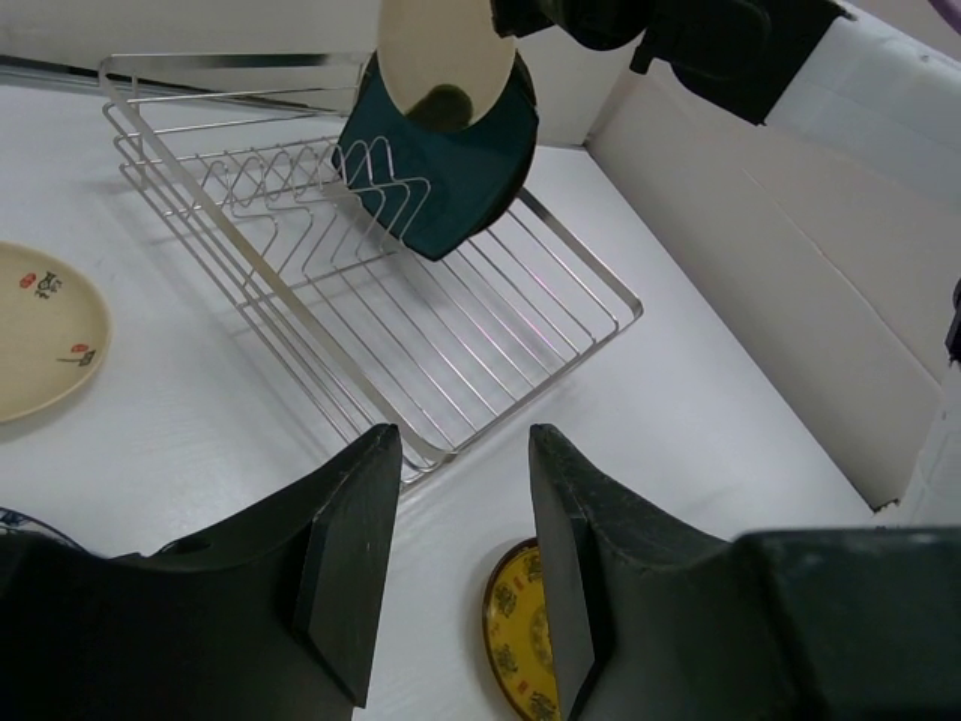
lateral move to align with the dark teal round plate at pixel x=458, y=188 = 17mm left
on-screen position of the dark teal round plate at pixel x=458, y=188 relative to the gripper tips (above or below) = above
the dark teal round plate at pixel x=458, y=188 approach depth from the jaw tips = 395mm
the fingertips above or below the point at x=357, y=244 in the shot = below
